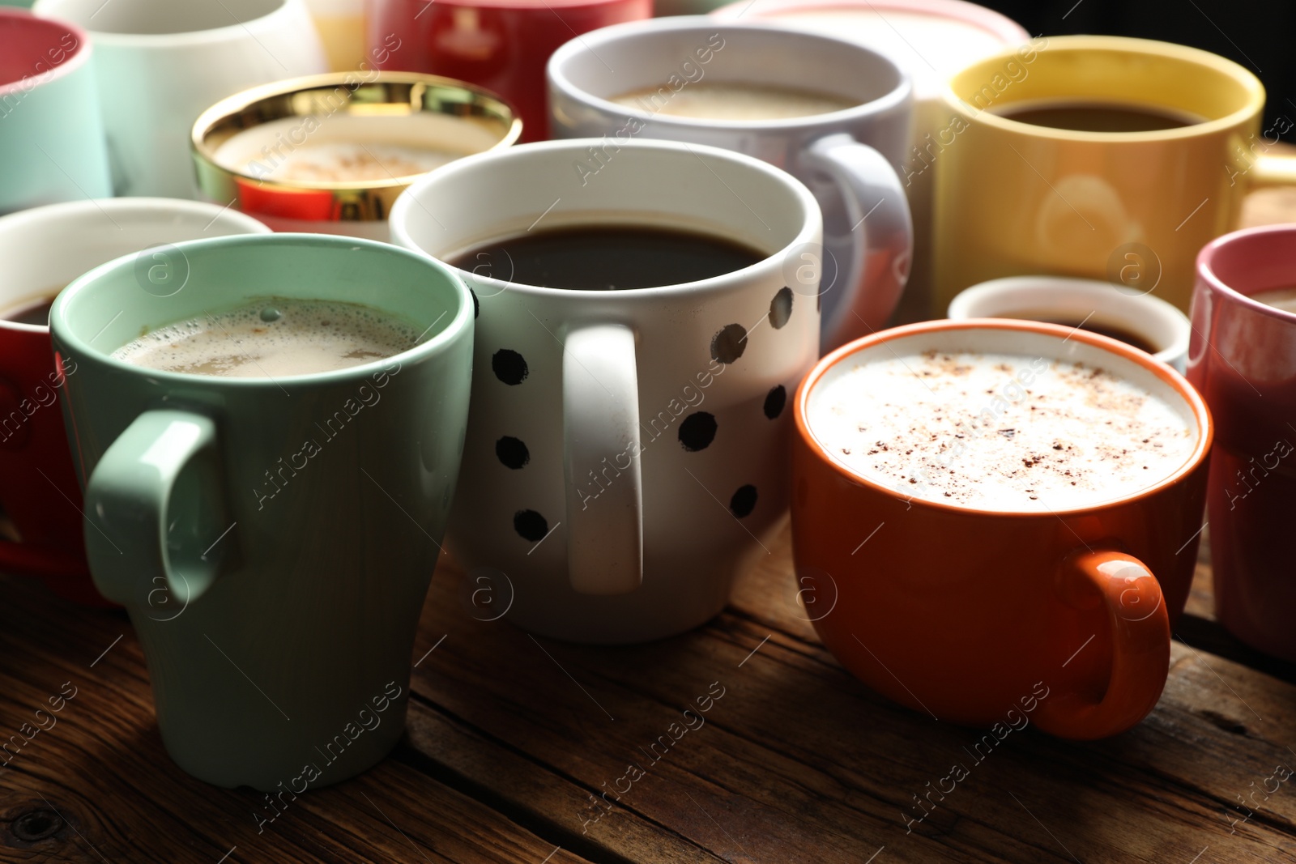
Input: What's the grasp width for the mint green mug located at (269, 499) (centimeters)? Roughly is fine. Number only.
Output: 8
Input: Hey, how wide's the orange mug located at (1002, 563) (centimeters)? Roughly is fine. Number only.
Output: 9
Input: Report the point-to-point distance between the gold rimmed cup located at (340, 145) and the mint green mug located at (269, 499). In centimeters, please. Roughly is fine. Number only.
Output: 20
Input: Please, the length of the mug rim located at (580, 146) (centimeters)? Roughly is fine. Number only.
Output: 10
